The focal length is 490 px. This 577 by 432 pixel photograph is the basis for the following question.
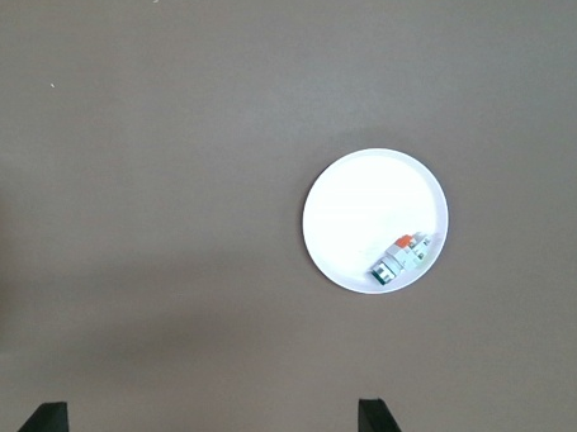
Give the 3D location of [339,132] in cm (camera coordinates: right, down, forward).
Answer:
(6.3, -10.6, 63.5)

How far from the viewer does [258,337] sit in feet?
2.130

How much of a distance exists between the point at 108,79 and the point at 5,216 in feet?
0.731

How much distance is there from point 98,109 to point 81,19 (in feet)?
0.368

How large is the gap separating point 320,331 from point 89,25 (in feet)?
1.610

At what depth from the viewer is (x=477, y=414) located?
684 mm

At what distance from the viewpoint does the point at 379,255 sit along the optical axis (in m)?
0.646

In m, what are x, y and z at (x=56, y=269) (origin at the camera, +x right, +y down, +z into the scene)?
(-0.305, 0.070, 0.619)

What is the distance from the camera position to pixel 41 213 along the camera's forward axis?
61.2cm

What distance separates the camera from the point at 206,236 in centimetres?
63.2

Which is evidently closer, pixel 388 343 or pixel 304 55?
pixel 304 55

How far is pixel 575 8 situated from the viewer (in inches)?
25.48

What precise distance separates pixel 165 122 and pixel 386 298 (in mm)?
367

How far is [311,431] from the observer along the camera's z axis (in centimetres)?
66.7

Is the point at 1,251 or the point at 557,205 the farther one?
the point at 557,205

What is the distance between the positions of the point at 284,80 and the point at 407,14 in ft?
0.567

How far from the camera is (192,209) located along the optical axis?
0.628m

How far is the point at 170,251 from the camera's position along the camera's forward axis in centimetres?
63.0

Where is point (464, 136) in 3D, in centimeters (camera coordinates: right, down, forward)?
(22.4, -10.2, 64.9)

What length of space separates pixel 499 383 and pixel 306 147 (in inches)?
16.28

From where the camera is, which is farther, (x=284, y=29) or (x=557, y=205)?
(x=557, y=205)
